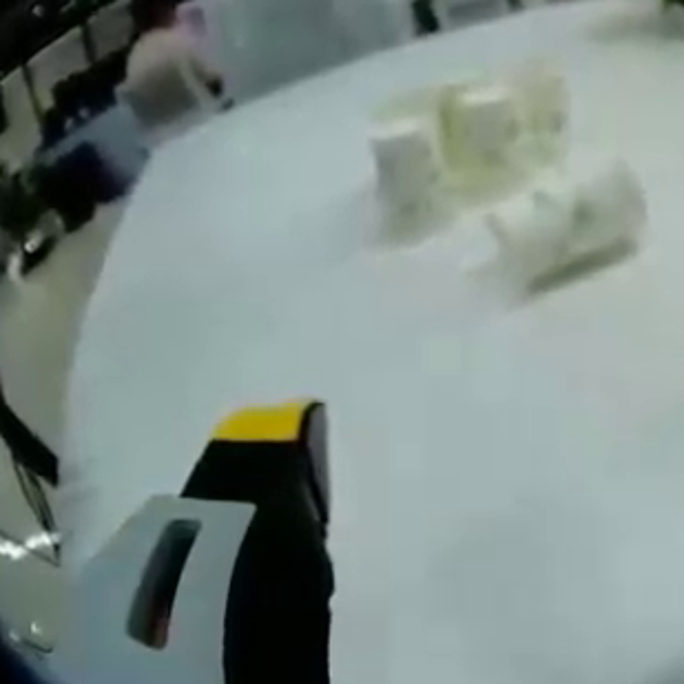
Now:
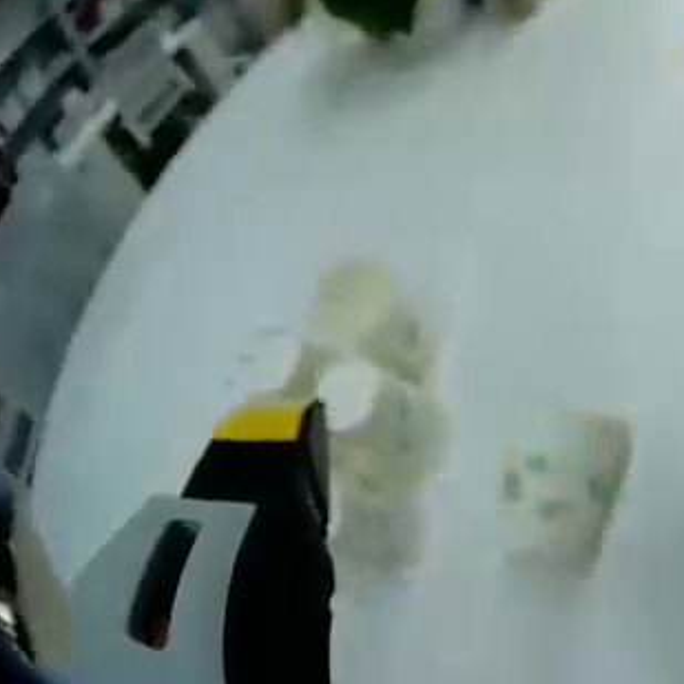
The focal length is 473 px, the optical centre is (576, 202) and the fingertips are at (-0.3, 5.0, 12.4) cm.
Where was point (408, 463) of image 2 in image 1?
[482, 177]
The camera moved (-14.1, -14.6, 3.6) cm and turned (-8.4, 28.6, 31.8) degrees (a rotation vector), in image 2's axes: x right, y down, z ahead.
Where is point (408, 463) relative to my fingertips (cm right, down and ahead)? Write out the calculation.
Same point in image 1: (482, 177)
Lens distortion: too large to triangulate
Depth ≈ 25.8 cm
Right of the camera ≈ -10.9 cm
Down from the camera ≈ 16.9 cm
Offset = (right, down, depth) - fingertips = (-10.9, 16.9, 25.8) - (-0.3, 5.0, 12.4) = (-10.6, 11.9, 13.4) cm
Between the fingers? no
